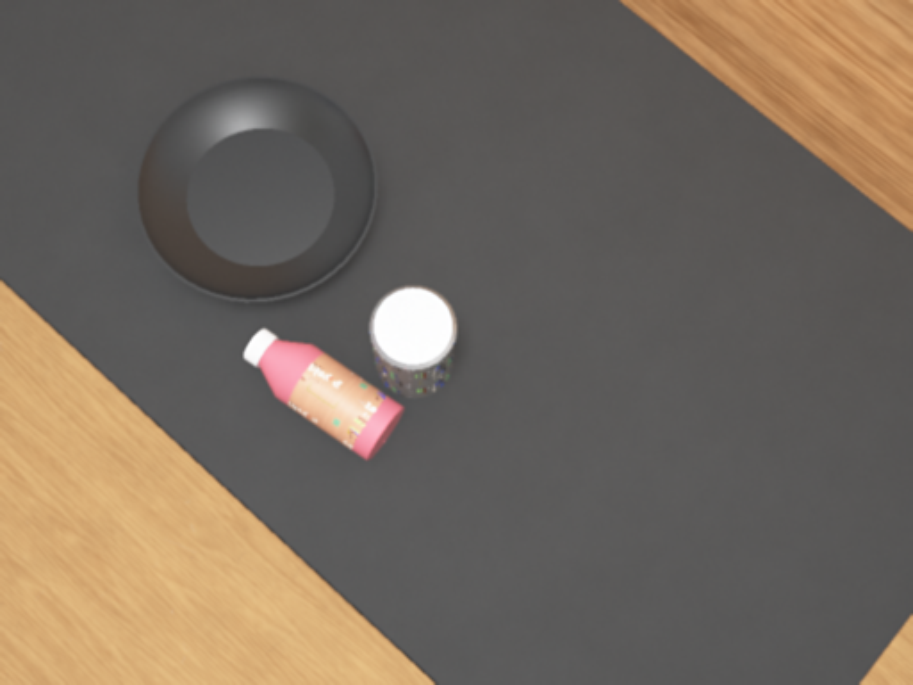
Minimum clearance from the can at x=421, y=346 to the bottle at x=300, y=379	0.9 centimeters
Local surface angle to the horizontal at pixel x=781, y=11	90°
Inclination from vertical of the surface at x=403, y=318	90°
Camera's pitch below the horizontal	76°
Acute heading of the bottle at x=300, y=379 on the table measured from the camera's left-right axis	34°
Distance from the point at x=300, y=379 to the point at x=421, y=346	12.1 centimeters
